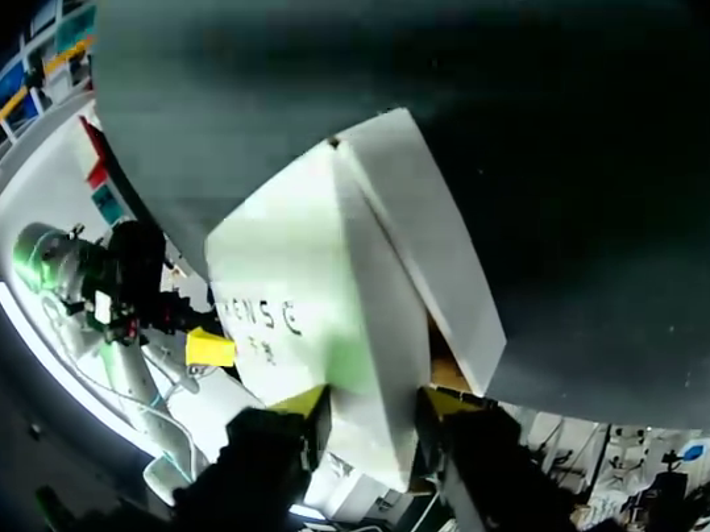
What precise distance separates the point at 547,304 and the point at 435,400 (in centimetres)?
7.5

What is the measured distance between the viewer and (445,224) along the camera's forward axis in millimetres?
101

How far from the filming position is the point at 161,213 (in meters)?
0.493

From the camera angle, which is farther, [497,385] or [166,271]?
[166,271]

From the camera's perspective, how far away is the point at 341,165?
0.260 feet

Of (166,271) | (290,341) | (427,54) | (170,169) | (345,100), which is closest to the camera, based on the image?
(427,54)

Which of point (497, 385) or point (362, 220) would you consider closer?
point (362, 220)

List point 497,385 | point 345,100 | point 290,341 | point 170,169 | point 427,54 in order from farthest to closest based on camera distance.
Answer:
point 170,169, point 497,385, point 290,341, point 345,100, point 427,54

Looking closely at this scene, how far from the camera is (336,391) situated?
0.110 meters

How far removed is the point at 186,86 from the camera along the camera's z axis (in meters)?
0.144

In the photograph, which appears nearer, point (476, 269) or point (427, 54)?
point (427, 54)

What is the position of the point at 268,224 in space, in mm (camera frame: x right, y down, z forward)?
(-39, -19, 117)

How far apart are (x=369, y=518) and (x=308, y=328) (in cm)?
521.2

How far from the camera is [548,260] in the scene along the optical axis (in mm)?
95

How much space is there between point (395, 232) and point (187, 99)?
0.198 meters

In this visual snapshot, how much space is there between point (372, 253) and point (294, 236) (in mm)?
32

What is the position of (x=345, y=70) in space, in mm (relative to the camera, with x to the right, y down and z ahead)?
(-5, -77, 89)

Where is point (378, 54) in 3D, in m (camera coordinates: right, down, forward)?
(0.007, -0.076, 0.077)

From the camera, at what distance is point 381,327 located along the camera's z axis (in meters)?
0.091

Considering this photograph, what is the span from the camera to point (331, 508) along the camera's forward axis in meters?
2.920

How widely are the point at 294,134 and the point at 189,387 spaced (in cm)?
175.0

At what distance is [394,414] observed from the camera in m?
0.096

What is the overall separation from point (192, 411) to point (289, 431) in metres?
3.289
